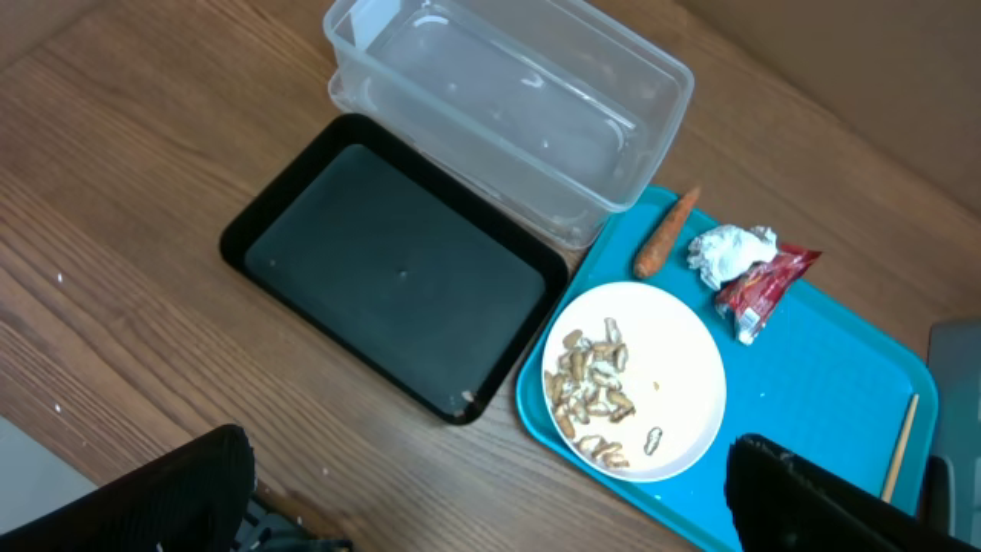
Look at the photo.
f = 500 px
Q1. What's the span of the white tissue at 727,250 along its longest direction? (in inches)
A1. 3.5

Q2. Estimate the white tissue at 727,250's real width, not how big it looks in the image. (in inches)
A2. 2.0

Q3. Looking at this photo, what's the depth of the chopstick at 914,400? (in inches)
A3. 21.4

